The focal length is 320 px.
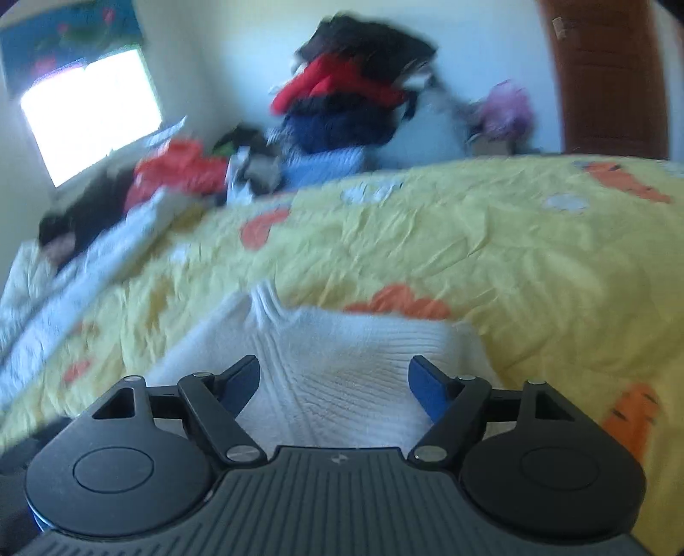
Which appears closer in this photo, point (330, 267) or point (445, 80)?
point (330, 267)

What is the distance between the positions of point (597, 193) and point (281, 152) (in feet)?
4.877

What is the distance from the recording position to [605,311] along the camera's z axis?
17.2 cm

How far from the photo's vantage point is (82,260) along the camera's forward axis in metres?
0.548

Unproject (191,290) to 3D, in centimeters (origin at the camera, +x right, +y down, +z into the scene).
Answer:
(-19.9, 0.5, 39.9)

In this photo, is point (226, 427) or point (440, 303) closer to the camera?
point (226, 427)

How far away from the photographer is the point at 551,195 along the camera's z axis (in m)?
0.317

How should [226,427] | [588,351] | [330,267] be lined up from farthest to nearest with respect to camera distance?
1. [330,267]
2. [588,351]
3. [226,427]

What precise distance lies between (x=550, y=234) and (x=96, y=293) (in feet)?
2.224

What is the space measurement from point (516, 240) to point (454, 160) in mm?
1299

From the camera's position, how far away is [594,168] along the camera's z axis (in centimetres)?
34.2

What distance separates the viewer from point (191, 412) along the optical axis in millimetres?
69

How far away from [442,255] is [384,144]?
4.395 feet

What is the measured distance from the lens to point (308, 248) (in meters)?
0.390

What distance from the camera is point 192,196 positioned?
721mm

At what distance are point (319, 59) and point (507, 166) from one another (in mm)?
1244

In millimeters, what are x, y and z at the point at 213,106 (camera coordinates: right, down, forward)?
(-1094, -1572, 2298)

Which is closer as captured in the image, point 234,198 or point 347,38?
point 234,198

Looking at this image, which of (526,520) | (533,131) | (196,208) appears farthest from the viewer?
(533,131)

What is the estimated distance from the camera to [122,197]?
0.858 metres

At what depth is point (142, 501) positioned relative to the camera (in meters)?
0.038

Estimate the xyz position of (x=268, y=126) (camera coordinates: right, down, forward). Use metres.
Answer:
(-0.573, -1.309, 2.326)

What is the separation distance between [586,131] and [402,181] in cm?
183.8
